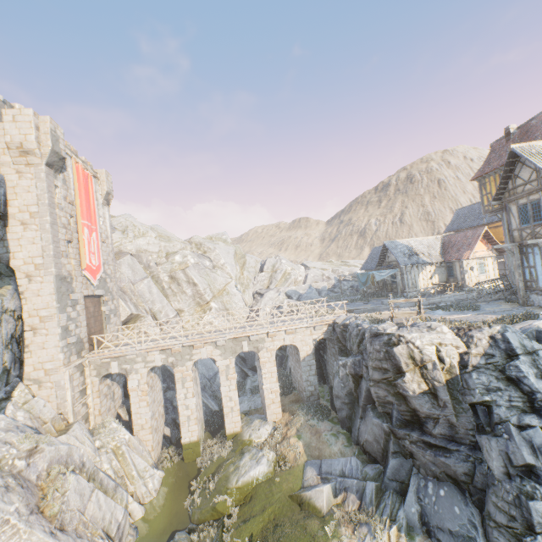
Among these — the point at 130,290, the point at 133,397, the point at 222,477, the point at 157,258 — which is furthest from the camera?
the point at 157,258

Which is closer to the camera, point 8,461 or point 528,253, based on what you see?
point 8,461

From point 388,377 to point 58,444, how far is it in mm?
15675

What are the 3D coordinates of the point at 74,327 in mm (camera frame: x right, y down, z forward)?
(-12329, 3526, 16969)

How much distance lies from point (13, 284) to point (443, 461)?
73.9ft

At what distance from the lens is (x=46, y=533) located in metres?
9.64

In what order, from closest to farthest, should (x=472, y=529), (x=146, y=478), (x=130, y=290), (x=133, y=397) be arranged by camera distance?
1. (x=472, y=529)
2. (x=146, y=478)
3. (x=133, y=397)
4. (x=130, y=290)

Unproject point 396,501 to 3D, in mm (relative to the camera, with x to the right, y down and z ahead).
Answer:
(5627, 10325, 12125)

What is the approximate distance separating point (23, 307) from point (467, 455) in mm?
22913

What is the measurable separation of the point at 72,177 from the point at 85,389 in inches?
565

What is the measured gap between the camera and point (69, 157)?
741 inches

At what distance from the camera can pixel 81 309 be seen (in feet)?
59.4

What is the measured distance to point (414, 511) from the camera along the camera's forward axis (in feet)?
37.9

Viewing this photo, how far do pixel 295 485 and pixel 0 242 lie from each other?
20.9 m

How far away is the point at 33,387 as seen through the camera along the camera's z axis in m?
15.2

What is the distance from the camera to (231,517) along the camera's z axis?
12.9m

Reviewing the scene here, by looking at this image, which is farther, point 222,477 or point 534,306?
point 534,306

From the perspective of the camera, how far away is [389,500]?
12.1 meters

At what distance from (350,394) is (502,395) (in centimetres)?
816

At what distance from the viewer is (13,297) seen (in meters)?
14.4

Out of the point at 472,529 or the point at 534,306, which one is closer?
the point at 472,529

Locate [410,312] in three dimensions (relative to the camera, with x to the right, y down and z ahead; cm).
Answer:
(770, 232, 1498)

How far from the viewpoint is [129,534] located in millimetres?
13211
